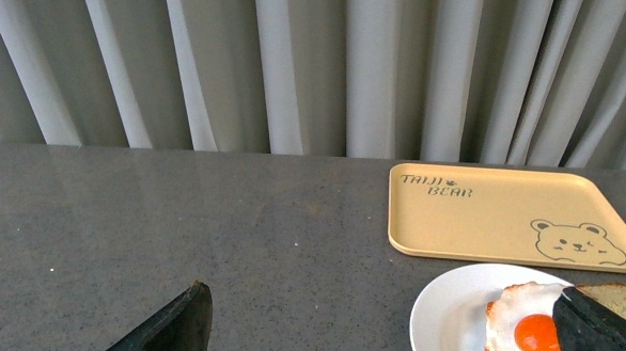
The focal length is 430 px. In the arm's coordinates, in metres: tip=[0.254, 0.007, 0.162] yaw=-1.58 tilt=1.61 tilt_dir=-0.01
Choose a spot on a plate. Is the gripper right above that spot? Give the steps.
Plate: at (450, 342)
Spot straight below the gripper: below the image
Error right in the image ~ 0.096 m
Error up in the image ~ 0.202 m
Image right, in the arm's axes = (cos(yaw), sin(yaw)) = (cos(-1.58), sin(-1.58)) = (-0.009, -1.000)
Image up, in the arm's axes = (-sin(yaw), cos(yaw)) = (1.000, -0.009)
Move = error right * image right + error up * image up = 0.096 * (-0.009, -1.000) + 0.202 * (1.000, -0.009) = (0.201, -0.098) m
Goal = tip + move = (0.254, 0.007) + (0.201, -0.098) = (0.455, -0.091) m
Distance to move = sqrt(0.201**2 + (-0.098)**2) = 0.224 m
Lined up (within 0.02 m)? 0.224 >= 0.02, so no
